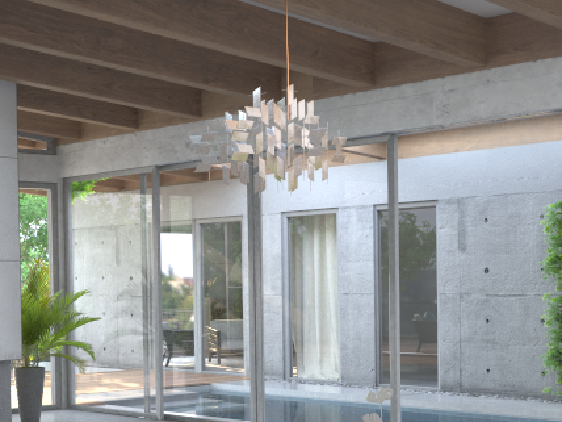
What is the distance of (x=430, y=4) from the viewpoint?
8872 mm

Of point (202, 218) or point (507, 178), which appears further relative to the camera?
point (507, 178)

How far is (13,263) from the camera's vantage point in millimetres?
10982

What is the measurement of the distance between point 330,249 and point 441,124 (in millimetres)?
1741

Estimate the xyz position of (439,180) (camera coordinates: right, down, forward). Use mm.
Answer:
(2035, -380, 15117)

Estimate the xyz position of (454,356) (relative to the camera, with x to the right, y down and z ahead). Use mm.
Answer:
(2223, 1863, 14813)

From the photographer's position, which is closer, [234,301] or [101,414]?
[234,301]

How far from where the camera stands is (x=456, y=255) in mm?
14862

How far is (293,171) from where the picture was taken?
5.89 m

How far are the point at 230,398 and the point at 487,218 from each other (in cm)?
456

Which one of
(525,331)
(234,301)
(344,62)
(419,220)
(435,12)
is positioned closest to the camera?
(435,12)

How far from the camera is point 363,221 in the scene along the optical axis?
10.4 m

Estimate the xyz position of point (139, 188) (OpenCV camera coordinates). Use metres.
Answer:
(-1.54, -0.24, 12.76)

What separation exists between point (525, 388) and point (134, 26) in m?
7.61

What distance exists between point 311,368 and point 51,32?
3.88m

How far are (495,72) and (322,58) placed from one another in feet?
4.71

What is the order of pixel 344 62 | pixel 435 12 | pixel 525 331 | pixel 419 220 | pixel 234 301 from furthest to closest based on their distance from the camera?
pixel 419 220, pixel 525 331, pixel 234 301, pixel 344 62, pixel 435 12

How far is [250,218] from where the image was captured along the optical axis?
1153cm

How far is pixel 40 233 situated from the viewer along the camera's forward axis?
44.9 ft

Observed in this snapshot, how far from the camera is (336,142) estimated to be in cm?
612

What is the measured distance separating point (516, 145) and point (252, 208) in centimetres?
433

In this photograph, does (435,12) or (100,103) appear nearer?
(435,12)

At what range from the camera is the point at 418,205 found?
15.4m
